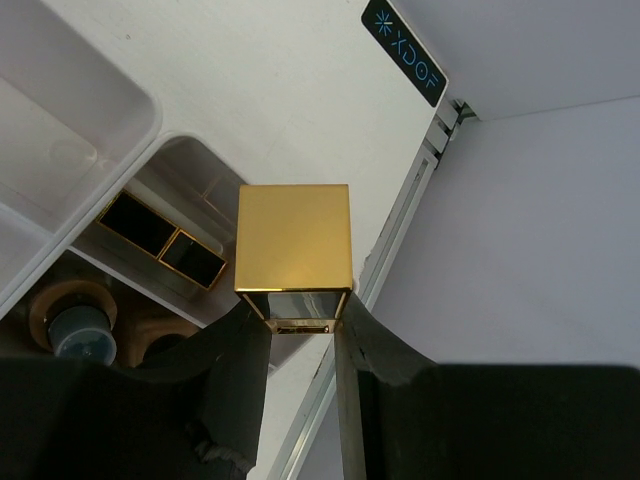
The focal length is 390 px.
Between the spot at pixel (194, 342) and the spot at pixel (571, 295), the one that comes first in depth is the spot at pixel (194, 342).
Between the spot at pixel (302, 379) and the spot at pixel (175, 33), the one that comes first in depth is the spot at pixel (175, 33).
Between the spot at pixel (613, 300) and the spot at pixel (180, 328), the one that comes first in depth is the spot at pixel (180, 328).
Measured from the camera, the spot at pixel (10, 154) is 0.195 metres away.
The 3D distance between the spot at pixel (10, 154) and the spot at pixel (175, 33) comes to 0.114 metres.
